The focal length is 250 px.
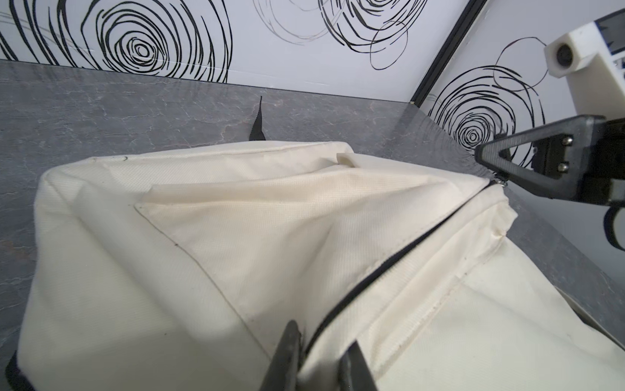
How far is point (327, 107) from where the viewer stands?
22.40 inches

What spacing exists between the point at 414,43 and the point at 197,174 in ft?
2.337

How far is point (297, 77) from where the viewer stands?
23.50 inches

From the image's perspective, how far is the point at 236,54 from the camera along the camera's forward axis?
506 mm

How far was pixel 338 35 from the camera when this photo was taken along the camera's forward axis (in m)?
0.573

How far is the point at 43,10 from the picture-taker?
35.5 centimetres

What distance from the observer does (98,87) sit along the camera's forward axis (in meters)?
0.363

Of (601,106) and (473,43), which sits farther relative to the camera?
(473,43)

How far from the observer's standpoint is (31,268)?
20.2cm

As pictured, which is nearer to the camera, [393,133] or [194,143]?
[194,143]

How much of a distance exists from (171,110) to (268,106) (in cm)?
16.6

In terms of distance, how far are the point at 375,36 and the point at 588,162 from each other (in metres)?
0.547

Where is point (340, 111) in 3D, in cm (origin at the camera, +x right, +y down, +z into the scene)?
(6.4, -18.3, 58.0)

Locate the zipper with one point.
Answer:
(390, 263)

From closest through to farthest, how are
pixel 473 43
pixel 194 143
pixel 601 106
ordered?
pixel 601 106
pixel 194 143
pixel 473 43

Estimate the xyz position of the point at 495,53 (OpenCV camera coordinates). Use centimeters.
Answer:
(49.0, -35.8, 65.3)

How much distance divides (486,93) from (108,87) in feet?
2.785

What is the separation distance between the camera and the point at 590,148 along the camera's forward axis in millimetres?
200
